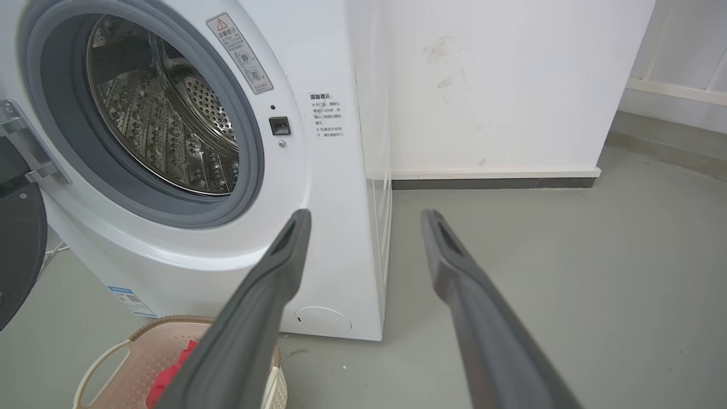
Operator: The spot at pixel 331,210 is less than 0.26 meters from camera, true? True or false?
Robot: false
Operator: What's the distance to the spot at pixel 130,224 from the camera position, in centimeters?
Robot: Close to 49.0 centimeters.
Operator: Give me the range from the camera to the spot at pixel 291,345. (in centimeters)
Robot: 61.1 centimeters.
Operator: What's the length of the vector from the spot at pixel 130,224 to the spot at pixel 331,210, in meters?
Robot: Approximately 0.389 meters.
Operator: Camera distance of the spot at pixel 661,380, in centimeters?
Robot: Roughly 46.5 centimeters from the viewpoint.
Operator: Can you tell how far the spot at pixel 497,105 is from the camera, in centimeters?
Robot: Looks like 83.1 centimeters.
